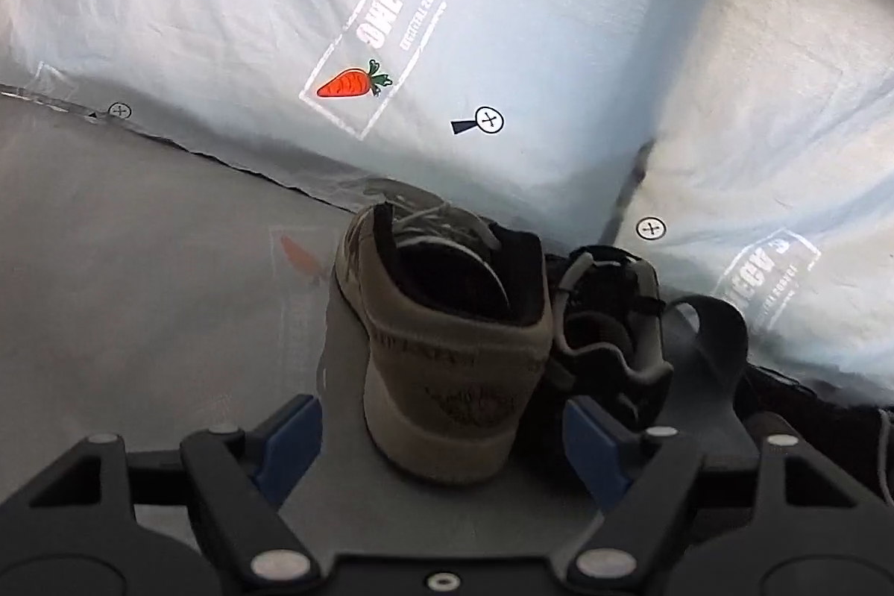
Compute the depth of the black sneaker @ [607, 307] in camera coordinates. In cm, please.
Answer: 29.6 cm.
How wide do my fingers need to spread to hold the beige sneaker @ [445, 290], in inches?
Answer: 3.2 in.
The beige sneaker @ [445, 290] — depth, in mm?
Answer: 244 mm.
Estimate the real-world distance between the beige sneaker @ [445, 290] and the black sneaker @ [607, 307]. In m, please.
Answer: 0.103 m.
